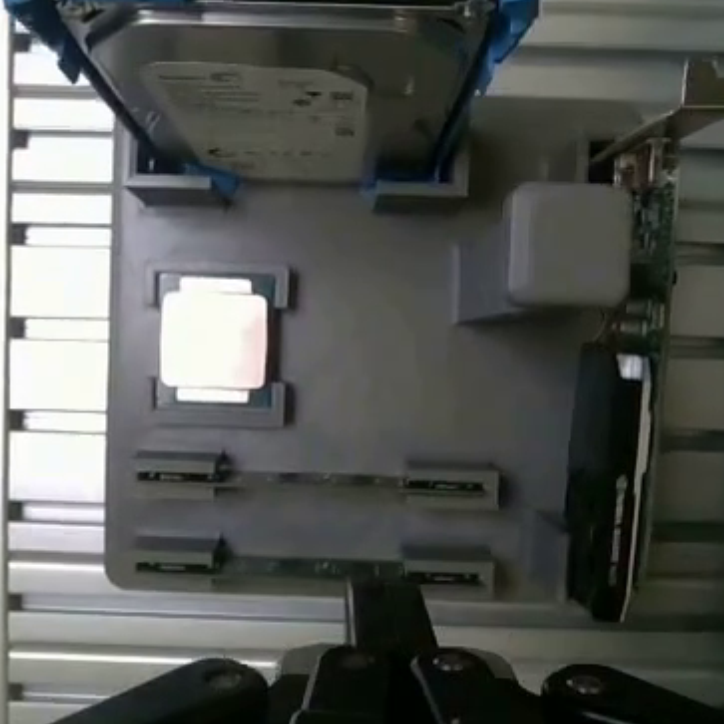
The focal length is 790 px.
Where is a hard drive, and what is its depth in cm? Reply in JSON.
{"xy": [254, 56], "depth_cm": 19.5}
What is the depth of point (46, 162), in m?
0.336
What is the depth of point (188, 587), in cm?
33.8
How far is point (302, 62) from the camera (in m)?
0.198
